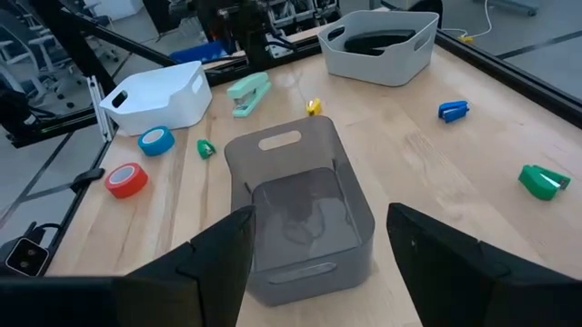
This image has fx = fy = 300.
The width of the small mint-green oblong stapler at (247, 92) is 5.5 cm.
The distance between the lens and the small mint-green oblong stapler at (247, 92) is 57.3 cm.
